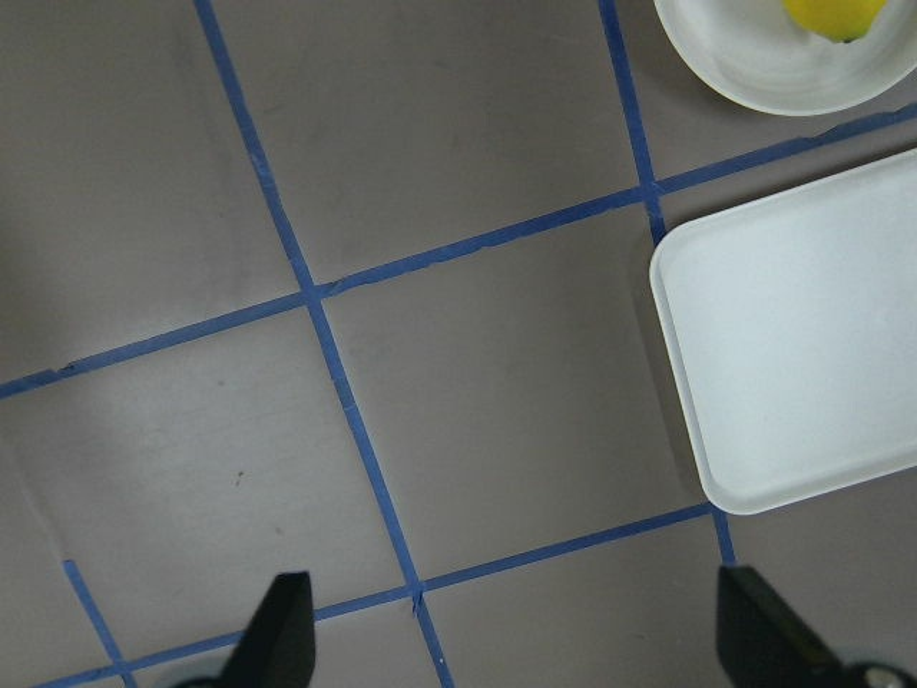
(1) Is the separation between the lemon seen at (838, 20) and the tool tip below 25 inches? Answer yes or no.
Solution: Yes
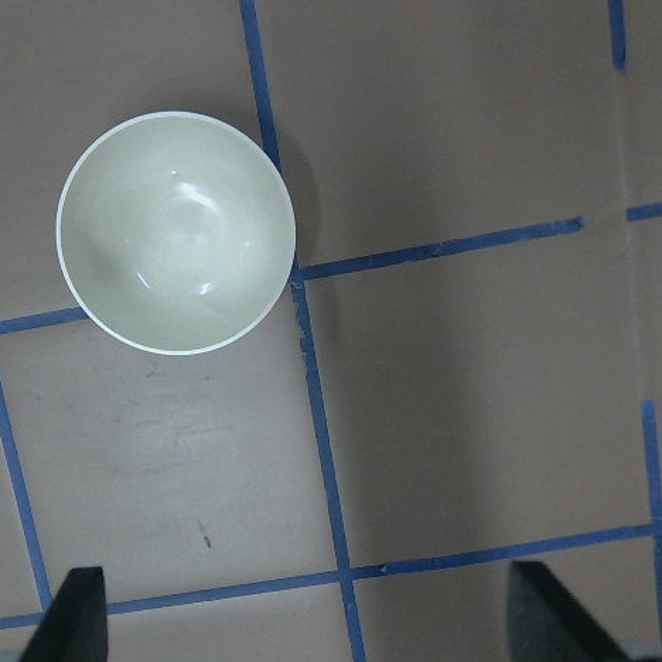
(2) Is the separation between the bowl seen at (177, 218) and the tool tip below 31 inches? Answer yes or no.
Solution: Yes
